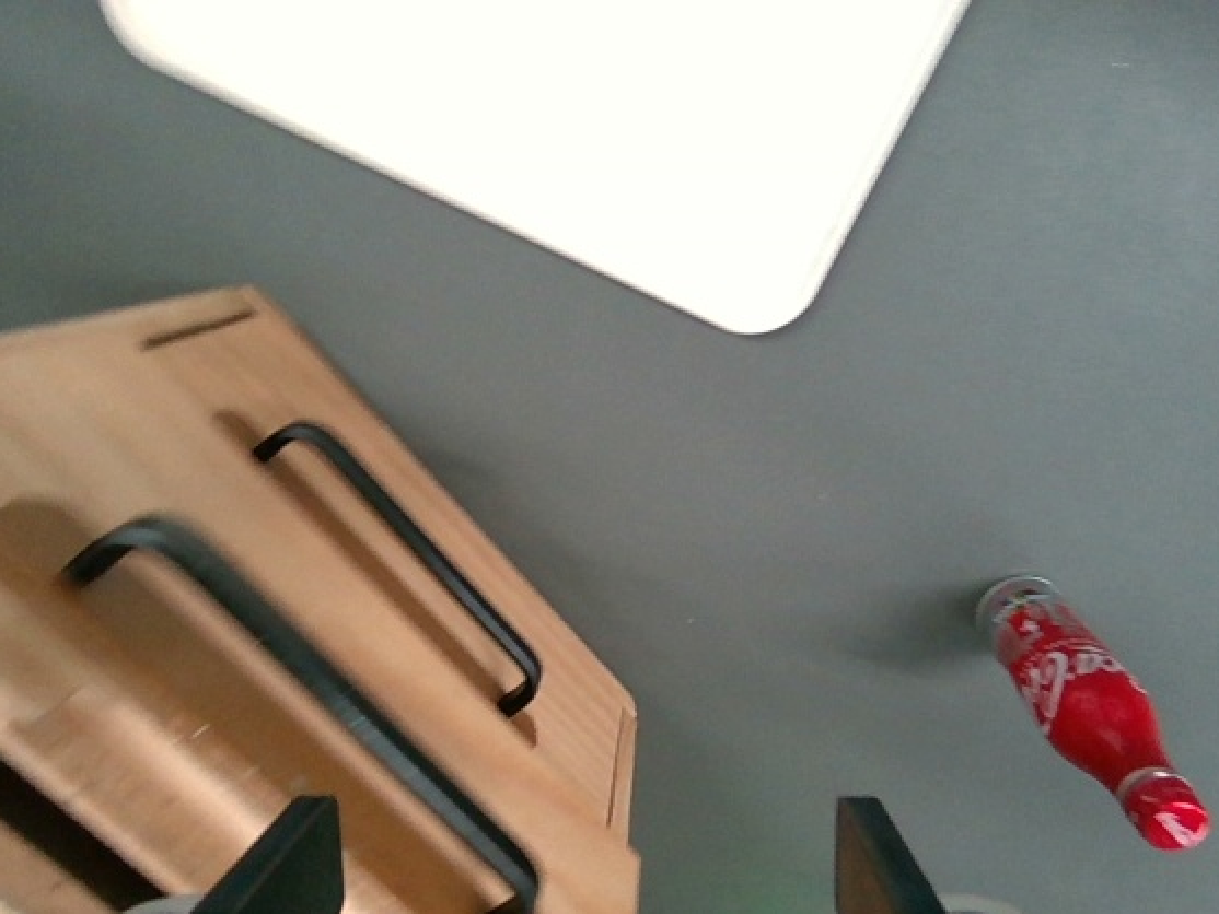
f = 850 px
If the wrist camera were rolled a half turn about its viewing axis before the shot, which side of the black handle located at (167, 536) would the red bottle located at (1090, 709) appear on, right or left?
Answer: left
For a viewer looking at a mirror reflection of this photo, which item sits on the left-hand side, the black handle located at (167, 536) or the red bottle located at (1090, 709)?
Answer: the red bottle
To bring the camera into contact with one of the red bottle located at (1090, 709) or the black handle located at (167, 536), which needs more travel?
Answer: the red bottle
